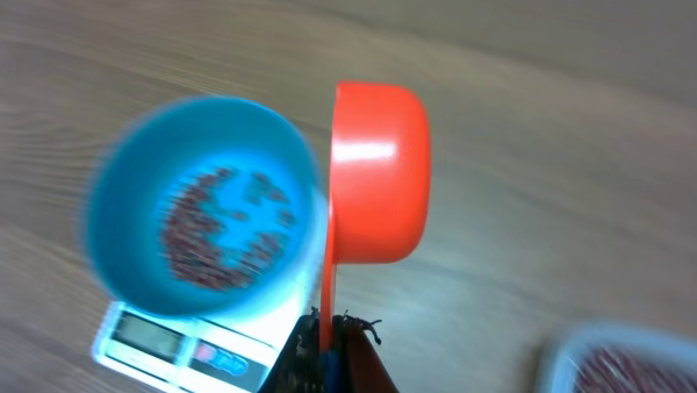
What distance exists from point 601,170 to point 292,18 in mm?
383

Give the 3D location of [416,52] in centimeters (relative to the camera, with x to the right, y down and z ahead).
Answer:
(7.8, -16.5, 43.6)

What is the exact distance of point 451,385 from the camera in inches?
11.98

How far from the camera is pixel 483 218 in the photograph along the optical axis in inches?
14.08

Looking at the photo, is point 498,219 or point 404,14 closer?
point 498,219

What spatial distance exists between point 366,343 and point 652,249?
1.239ft

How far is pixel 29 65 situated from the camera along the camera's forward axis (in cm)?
45.0

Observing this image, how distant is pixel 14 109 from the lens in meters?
0.424

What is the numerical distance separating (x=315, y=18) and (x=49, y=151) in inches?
13.35

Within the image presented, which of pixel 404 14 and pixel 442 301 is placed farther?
pixel 404 14

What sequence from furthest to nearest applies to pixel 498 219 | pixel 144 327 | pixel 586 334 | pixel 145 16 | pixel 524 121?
pixel 145 16
pixel 524 121
pixel 498 219
pixel 144 327
pixel 586 334

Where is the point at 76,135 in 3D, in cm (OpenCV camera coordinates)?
(-30.3, -6.8, 40.8)

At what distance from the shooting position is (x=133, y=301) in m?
0.238

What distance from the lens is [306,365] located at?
0.066 meters

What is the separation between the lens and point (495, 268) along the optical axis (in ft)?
1.114

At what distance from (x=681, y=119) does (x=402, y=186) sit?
439 mm

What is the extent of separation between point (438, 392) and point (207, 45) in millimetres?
444

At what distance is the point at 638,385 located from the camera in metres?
0.261

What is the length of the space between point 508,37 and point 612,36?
117mm

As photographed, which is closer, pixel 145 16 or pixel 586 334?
pixel 586 334

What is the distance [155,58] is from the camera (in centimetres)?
44.7

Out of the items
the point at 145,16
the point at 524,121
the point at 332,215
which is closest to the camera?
the point at 332,215

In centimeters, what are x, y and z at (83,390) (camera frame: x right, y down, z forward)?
(-22.5, 16.4, 31.0)
